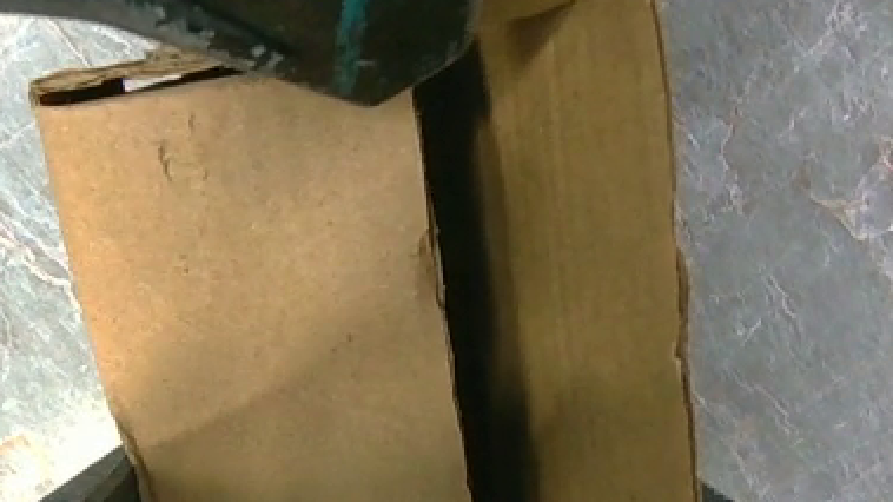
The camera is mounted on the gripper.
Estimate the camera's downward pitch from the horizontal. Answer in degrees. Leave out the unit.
78

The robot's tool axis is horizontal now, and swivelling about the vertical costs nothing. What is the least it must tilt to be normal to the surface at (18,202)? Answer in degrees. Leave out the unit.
90

